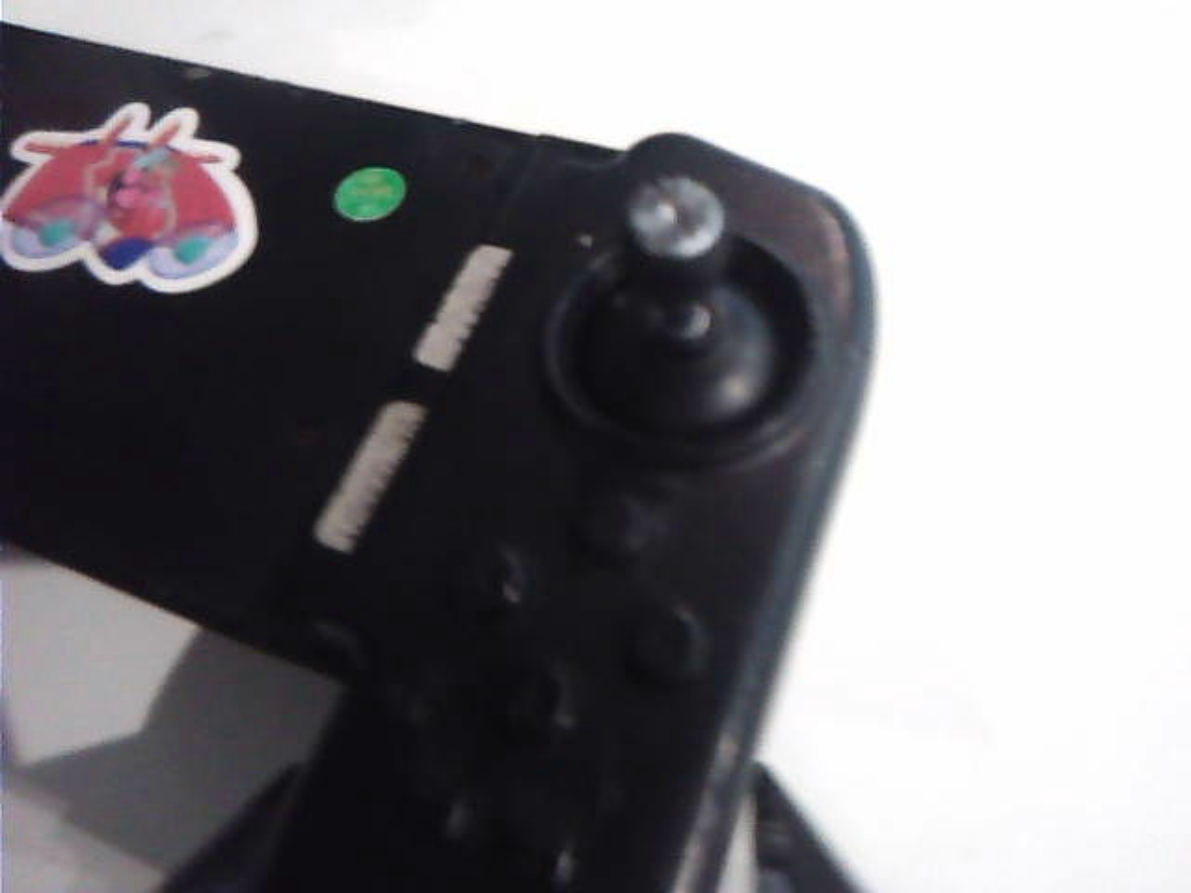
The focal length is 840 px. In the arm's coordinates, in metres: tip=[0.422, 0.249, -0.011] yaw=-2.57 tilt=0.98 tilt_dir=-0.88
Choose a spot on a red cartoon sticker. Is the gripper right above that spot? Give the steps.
Red cartoon sticker: at (134, 199)
Going straight down, the gripper lands at: (527, 773)
Gap right in the image ≈ -0.058 m
Gap up in the image ≈ 0.074 m
Image right, in the arm's axes = (cos(yaw), sin(yaw)) = (cos(-2.57), sin(-2.57)) = (-0.841, -0.541)
Image up, in the arm's axes = (-sin(yaw), cos(yaw)) = (0.541, -0.841)
Move = gap right × image right + gap up × image up = -0.058 × (-0.841, -0.541) + 0.074 × (0.541, -0.841) = (0.089, -0.031) m
New position = tip + move = (0.422, 0.249) + (0.089, -0.031) = (0.511, 0.218) m
Length of the move = √(0.089² + (-0.031)²) = 0.094 m
Lined up (within 0.02 m)? 0.094 ≥ 0.02, so no
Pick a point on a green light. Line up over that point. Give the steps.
Green light: at (369, 194)
Going straight down, the gripper lands at: (527, 773)
Gap right in the image ≈ -0.022 m
Gap up in the image ≈ 0.073 m
Image right, in the arm's axes = (cos(yaw), sin(yaw)) = (cos(-2.57), sin(-2.57)) = (-0.841, -0.541)
Image up, in the arm's axes = (-sin(yaw), cos(yaw)) = (0.541, -0.841)
Move = gap right × image right + gap up × image up = -0.022 × (-0.841, -0.541) + 0.073 × (0.541, -0.841) = (0.058, -0.049) m
New position = tip + move = (0.422, 0.249) + (0.058, -0.049) = (0.480, 0.200) m
Length of the move = √(0.058² + (-0.049)²) = 0.076 m
Already lined up (within 0.02 m)? 0.076 ≥ 0.02, so no
